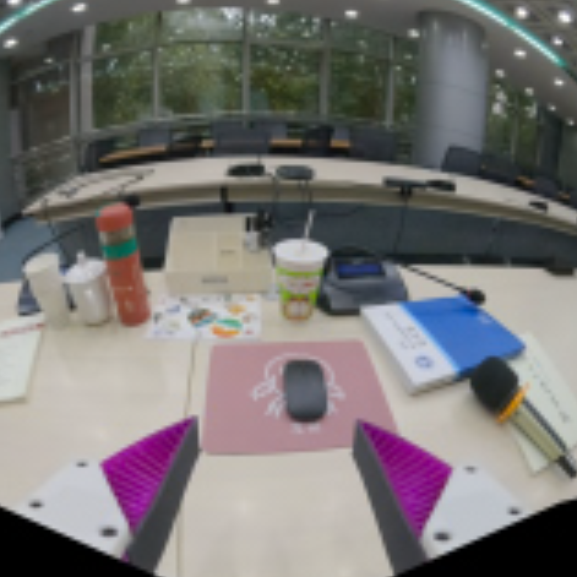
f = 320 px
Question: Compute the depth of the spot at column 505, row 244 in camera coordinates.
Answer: 2.431 m, roughly.

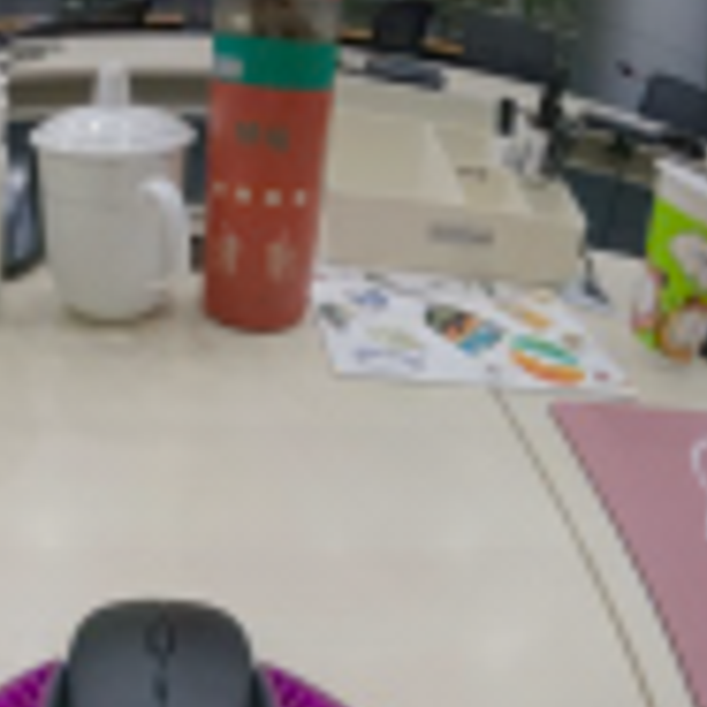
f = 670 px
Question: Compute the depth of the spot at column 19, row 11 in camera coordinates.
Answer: 3.399 m, roughly.

